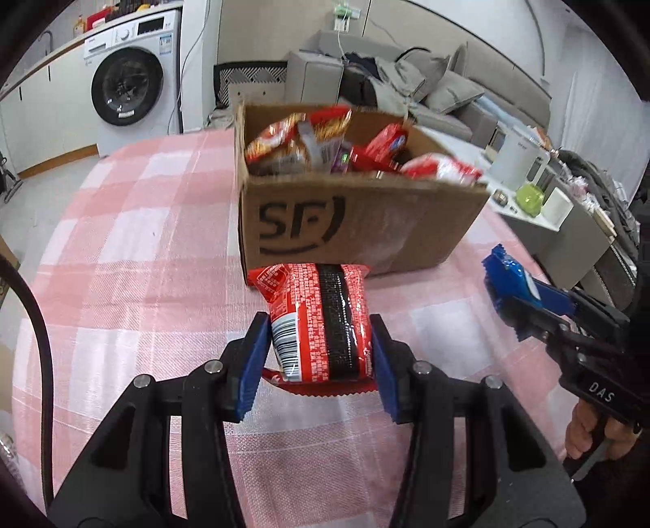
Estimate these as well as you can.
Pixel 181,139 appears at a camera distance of 403 millimeters.
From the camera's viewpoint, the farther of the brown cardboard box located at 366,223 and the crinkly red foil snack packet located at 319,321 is the brown cardboard box.
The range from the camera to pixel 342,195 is 154 millimeters.
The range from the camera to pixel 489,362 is 201 millimeters.
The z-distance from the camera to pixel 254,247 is 170 millimeters.
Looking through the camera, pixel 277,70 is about 1673 millimeters away.
